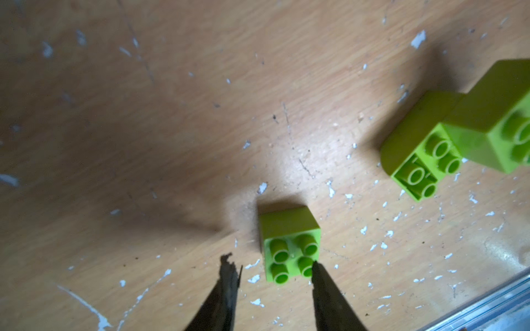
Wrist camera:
**Question:** If I want a cropped picture showing the lime green lego brick at pixel (486, 124) without the lime green studded plastic brick at pixel (289, 229), should I cut from the left or right side?
**Answer:** left

**Question:** The lime green lego brick at pixel (486, 124) would linger in the frame longest under a pan in which direction, right or left?
**Answer:** right

